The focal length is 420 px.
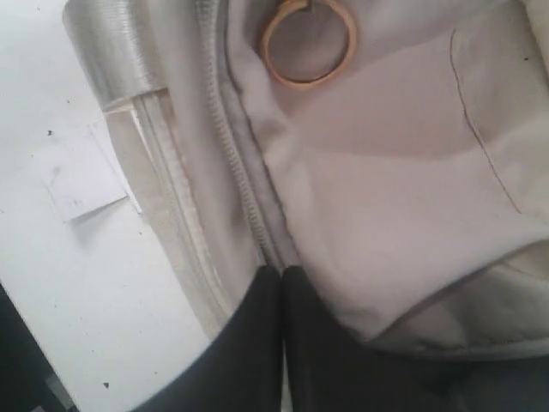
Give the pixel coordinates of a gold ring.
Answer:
[308, 39]

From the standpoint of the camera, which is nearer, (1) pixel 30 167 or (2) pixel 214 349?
(2) pixel 214 349

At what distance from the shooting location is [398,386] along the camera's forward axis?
0.065 metres

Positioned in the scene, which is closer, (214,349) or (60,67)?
(214,349)

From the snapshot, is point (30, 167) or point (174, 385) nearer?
point (174, 385)

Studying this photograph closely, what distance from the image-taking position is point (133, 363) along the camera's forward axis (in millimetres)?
295

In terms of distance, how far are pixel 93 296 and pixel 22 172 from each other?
95mm

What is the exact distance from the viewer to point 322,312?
8.9 centimetres

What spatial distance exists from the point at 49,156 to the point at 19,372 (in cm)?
14.9

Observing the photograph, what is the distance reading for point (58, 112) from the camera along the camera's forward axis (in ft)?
0.923

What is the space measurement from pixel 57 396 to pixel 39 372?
0.021m

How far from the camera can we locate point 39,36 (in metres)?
0.278

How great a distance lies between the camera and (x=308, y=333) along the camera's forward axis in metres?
0.083

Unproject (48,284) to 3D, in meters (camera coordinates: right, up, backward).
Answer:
(-0.151, -0.066, -0.286)

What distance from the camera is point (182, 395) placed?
0.064 meters

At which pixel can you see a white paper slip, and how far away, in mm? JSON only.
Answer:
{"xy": [81, 180], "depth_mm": 285}

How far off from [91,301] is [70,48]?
0.169 m

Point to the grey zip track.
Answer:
(244, 171)

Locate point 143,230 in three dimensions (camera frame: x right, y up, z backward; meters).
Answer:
(-0.090, -0.030, -0.292)

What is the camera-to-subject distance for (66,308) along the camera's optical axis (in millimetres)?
288
